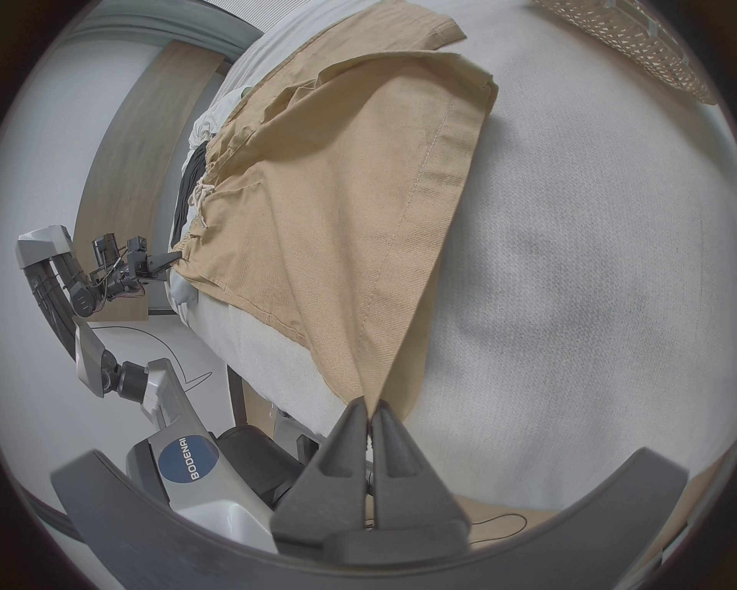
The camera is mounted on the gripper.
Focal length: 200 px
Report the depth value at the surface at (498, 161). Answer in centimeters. Maybe 8.5 centimetres.
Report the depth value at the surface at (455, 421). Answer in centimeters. Maybe 10.2 centimetres.
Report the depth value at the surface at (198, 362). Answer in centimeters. Maybe 86.3 centimetres.
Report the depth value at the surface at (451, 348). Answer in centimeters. Maybe 10.5 centimetres.
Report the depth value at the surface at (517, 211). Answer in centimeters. Maybe 8.4 centimetres.
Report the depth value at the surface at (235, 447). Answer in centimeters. Maybe 22.0 centimetres.
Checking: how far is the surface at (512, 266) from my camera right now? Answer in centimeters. Roughly 8.7 centimetres from the viewpoint.
